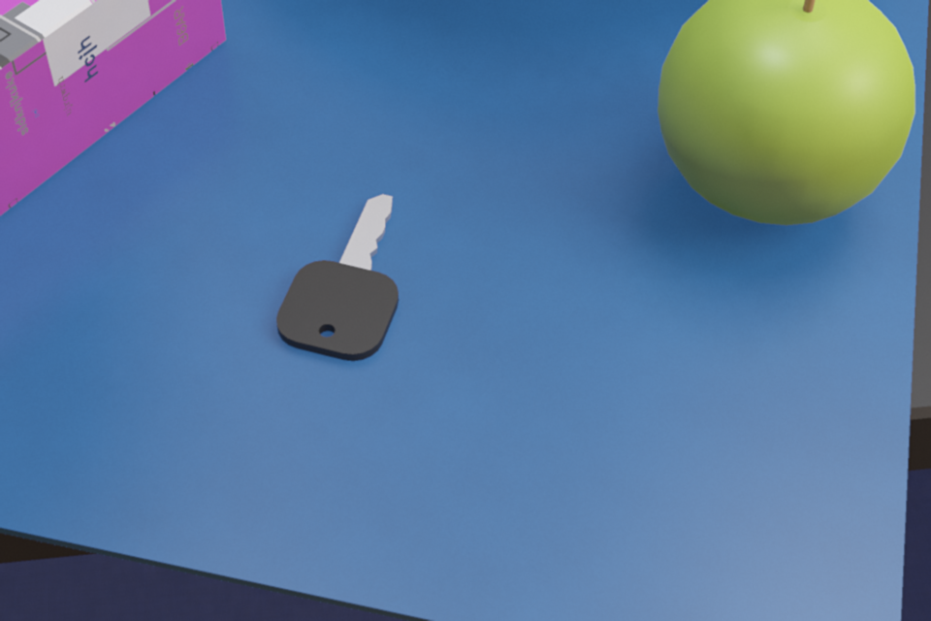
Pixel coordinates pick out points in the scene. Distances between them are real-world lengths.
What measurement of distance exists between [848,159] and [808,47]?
28mm

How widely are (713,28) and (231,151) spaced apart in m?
0.132

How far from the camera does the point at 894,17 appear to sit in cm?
44.3

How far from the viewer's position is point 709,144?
35.9 centimetres

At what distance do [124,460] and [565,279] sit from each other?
11.6cm

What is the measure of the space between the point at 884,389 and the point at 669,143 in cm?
8.0

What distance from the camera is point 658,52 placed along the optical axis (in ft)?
1.415

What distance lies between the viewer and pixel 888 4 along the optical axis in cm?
44.7

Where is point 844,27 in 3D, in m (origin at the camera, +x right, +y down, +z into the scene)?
(0.089, -0.066, 0.352)

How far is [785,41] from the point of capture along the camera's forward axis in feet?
1.147

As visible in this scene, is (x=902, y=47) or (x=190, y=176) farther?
(x=190, y=176)

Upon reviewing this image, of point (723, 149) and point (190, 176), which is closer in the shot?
point (723, 149)

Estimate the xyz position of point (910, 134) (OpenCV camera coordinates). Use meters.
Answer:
(0.122, -0.048, 0.413)

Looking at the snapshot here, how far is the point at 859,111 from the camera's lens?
34.9cm

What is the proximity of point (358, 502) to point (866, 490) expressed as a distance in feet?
0.376

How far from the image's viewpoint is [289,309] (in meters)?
0.365

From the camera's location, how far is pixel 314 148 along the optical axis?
1.324 ft

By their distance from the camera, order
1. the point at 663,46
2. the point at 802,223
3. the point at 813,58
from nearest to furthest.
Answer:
the point at 813,58, the point at 802,223, the point at 663,46

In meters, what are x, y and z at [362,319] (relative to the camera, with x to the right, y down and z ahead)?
(-0.025, 0.002, 0.363)

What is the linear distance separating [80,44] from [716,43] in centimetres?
15.8

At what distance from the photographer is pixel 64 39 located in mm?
372

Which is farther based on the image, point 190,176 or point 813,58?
point 190,176

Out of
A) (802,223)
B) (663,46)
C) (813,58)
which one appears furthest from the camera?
(663,46)
